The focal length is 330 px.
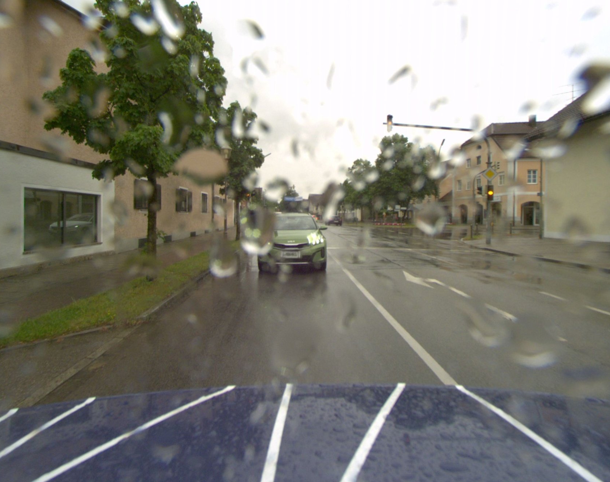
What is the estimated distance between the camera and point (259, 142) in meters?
16.4

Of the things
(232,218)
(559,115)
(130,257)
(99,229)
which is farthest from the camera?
(232,218)

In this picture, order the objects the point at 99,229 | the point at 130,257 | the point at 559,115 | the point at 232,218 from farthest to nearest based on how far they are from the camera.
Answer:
the point at 232,218
the point at 559,115
the point at 130,257
the point at 99,229

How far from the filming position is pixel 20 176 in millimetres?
7267

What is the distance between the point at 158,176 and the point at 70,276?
4.52 m

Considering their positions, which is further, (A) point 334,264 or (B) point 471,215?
(B) point 471,215

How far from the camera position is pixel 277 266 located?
800cm

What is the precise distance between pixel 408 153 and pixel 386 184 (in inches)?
238

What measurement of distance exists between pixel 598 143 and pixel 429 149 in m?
32.1

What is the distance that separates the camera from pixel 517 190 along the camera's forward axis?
38930 mm

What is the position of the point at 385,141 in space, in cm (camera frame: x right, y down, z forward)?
(1151, -1440, 4762)

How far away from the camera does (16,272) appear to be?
289 inches

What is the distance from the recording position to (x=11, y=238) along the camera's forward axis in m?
7.16

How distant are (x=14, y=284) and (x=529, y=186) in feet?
150

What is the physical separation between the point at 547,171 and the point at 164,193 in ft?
71.2

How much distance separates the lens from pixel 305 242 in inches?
319

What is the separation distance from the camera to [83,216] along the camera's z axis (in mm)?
10667

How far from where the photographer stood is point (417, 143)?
48712 millimetres

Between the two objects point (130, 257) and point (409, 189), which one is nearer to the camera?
point (130, 257)

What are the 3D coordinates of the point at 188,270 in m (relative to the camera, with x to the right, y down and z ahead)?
(-3.23, 0.81, 9.01)

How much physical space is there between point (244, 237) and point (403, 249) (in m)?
8.96

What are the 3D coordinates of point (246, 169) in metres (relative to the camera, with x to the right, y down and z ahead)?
(-2.72, -3.33, 14.93)
